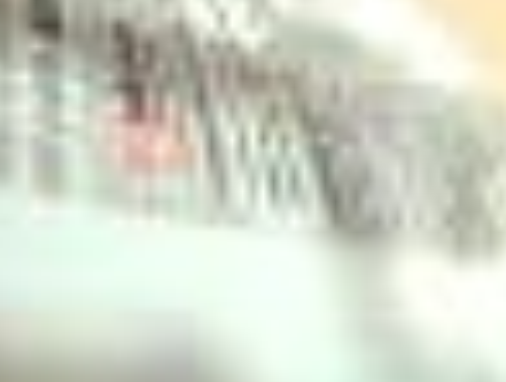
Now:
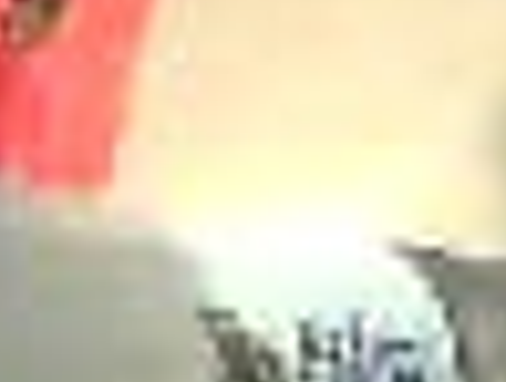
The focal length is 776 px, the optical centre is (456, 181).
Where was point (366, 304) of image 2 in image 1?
out of view
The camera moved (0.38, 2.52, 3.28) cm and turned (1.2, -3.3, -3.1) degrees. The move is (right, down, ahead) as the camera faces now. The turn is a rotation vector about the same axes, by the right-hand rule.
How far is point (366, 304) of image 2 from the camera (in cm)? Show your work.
Same point in image 1: out of view, so can't triangulate
Estimated depth ≈ 11.5 cm
